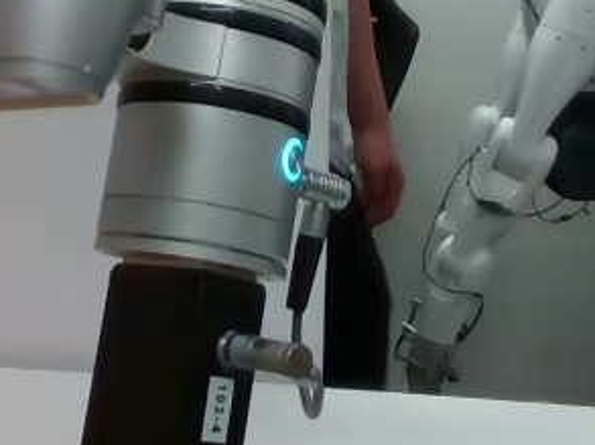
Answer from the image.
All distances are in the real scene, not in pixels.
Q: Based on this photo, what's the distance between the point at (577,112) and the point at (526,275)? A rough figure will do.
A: ~0.6 meters
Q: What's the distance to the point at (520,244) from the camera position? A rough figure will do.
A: ~2.3 meters
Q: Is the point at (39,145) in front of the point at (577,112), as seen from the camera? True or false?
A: True
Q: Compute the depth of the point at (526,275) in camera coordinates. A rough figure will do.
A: ~2.3 meters
